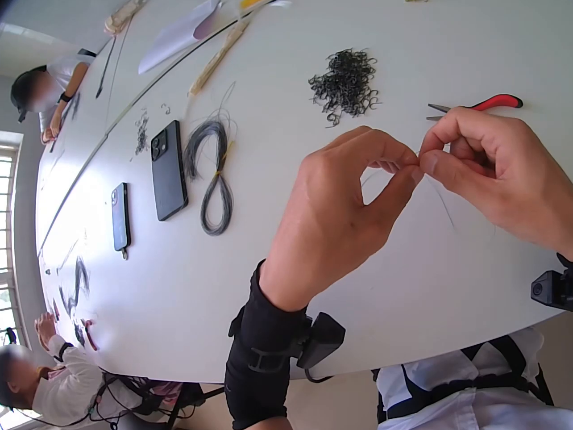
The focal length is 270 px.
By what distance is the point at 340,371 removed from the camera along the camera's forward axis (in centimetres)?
29.5

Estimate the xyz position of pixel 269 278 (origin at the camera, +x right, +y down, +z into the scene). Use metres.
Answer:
(-0.012, 0.043, 0.186)

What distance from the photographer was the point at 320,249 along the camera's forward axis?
16.4cm

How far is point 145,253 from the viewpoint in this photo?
0.49 meters

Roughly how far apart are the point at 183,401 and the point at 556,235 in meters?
1.14

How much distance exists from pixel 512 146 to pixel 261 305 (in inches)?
7.73

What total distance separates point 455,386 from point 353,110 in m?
0.43

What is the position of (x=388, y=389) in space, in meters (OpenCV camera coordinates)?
(0.171, 0.317, 0.397)

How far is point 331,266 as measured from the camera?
167 millimetres

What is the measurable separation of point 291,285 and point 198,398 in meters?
1.00

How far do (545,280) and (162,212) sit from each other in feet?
1.72

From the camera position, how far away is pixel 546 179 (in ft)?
0.34

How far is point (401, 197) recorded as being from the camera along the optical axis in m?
0.17

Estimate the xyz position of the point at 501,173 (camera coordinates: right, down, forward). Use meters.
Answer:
(0.132, -0.031, 0.132)

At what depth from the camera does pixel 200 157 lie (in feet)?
1.35

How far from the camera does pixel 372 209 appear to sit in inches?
6.72

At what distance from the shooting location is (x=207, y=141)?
402 mm
